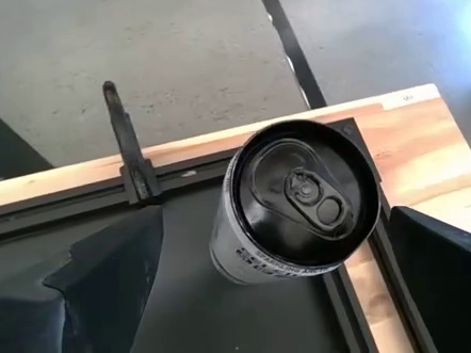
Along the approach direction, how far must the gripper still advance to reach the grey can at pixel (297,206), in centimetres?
1.1 centimetres.

